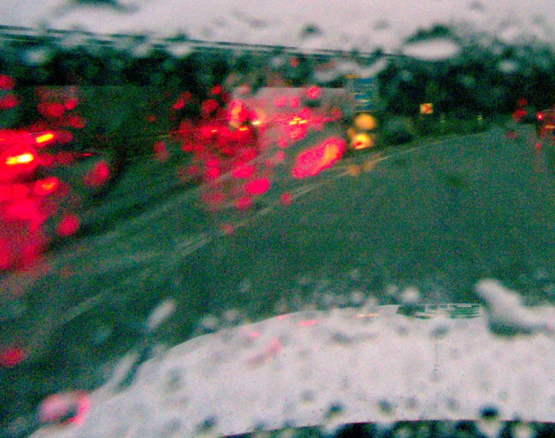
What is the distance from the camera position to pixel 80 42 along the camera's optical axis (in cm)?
3751

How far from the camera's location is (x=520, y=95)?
47100mm

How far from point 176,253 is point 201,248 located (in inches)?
10.5

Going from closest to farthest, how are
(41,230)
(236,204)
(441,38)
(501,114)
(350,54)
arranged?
(41,230)
(236,204)
(441,38)
(350,54)
(501,114)

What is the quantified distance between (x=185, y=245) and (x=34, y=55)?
33722 mm

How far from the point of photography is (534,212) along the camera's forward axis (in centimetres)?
715

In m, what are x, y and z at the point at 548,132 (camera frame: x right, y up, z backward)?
(13.84, 4.05, -23.78)

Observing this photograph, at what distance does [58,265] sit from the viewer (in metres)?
6.56

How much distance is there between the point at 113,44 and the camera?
125ft

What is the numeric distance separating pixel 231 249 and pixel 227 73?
38769mm

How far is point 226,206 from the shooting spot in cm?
929

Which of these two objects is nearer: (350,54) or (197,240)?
(197,240)

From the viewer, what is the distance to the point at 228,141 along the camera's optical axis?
22.7m

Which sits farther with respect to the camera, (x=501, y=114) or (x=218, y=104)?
(x=218, y=104)

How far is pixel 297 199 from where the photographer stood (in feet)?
30.6

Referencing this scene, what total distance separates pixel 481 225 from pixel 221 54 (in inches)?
1499

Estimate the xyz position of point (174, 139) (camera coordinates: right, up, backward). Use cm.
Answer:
(-384, 316, -2196)

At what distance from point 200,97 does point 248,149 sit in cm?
2713

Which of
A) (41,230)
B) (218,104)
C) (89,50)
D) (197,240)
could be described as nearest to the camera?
(197,240)

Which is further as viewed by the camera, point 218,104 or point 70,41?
point 218,104

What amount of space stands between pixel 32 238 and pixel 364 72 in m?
35.1

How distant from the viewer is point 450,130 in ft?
80.9

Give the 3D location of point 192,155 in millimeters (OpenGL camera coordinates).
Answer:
(-3237, 2659, -22721)
